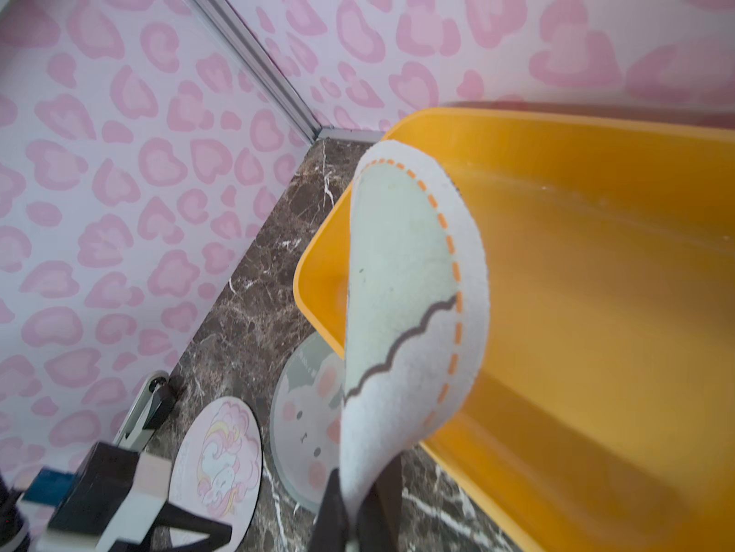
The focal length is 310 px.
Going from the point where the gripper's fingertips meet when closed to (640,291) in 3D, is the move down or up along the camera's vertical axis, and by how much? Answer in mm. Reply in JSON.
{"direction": "up", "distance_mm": 40}

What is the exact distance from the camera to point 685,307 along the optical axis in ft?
0.73

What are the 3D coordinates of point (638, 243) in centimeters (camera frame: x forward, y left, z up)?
(25.1, -20.6, 2.3)

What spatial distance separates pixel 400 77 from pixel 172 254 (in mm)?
470

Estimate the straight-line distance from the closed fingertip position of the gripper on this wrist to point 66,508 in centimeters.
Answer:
17.0

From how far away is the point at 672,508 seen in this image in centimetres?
19.0

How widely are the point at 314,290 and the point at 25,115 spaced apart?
1.427 feet

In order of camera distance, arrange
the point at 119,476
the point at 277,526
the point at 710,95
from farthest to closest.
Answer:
the point at 277,526 → the point at 710,95 → the point at 119,476

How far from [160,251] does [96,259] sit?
0.295 feet

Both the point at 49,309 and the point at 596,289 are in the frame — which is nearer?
the point at 596,289

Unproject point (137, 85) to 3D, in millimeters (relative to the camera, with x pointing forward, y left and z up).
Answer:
(436, 343, 264)

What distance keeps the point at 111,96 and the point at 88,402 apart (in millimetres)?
490

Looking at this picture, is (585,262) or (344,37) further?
(344,37)

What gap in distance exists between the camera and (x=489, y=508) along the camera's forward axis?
17.6cm

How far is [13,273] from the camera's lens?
40.8cm

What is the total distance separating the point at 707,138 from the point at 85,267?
70.8 cm

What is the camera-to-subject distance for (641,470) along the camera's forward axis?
0.20 meters

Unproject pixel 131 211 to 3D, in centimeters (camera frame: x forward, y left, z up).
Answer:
(48.1, 38.9, 9.9)

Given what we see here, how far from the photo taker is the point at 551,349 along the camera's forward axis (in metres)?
0.25

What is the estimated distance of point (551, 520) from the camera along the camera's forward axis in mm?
196

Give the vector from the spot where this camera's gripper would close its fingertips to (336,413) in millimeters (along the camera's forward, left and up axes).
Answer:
(238, 33, -88)

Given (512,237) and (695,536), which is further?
(512,237)

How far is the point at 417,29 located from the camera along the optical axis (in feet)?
1.07

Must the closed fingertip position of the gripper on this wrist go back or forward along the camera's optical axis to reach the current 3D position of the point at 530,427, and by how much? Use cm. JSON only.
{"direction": "forward", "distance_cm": 14.1}

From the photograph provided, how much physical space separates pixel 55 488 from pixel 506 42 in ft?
1.44

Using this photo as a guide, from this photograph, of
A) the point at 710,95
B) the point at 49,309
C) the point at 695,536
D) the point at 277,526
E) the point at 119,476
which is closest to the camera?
the point at 119,476

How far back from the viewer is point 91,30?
0.39m
